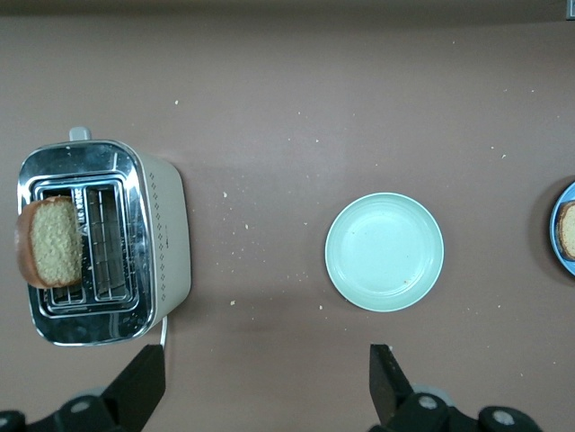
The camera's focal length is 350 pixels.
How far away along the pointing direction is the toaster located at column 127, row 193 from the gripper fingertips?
The toaster located at column 127, row 193: 10.0in.
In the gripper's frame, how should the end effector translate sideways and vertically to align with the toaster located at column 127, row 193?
You'd move 7.2in left and 2.8in up.
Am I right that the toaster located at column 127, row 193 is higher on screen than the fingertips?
Yes.
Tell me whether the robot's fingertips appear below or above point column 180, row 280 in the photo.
The robot's fingertips appear below point column 180, row 280 in the photo.
